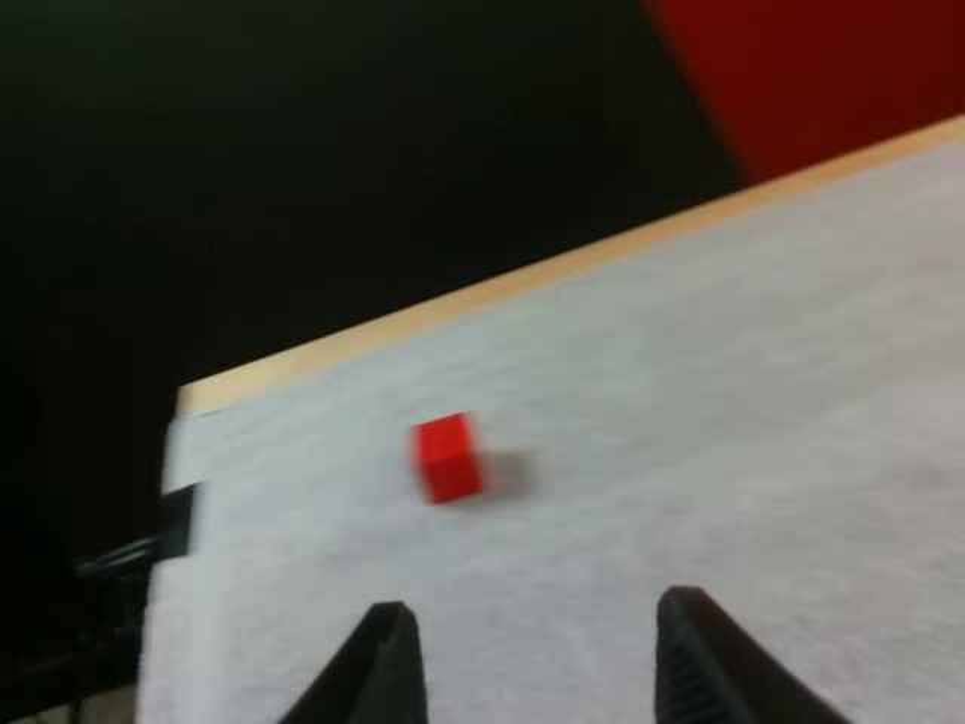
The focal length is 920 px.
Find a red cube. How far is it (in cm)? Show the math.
Pixel: (450, 457)
Edge pixels: (436, 419), (456, 500)
Size in pixels = √((456 − 436)² + (500 − 419)²) = 83 px
Physical size ≈ 5.4 cm
Distance = focal length × physical size / size in pixels = 920 × 5.4 / 83 = 59.9 cm
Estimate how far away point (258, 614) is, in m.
0.572
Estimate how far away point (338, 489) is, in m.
0.640
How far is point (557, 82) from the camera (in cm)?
101.5
